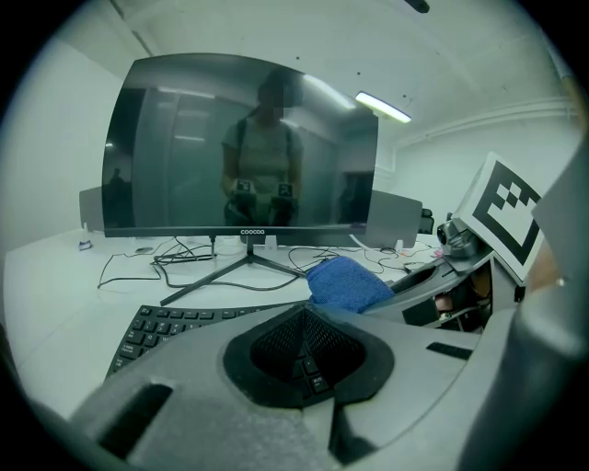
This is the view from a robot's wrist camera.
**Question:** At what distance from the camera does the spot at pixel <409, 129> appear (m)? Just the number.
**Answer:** 2.336

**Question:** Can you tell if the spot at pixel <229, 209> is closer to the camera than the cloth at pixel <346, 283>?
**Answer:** No

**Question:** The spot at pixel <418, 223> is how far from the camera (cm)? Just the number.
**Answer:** 55.0

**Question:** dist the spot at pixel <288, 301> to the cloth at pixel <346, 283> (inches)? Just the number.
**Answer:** 4.9

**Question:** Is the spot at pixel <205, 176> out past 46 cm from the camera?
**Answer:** No

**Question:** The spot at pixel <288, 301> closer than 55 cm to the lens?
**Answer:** Yes

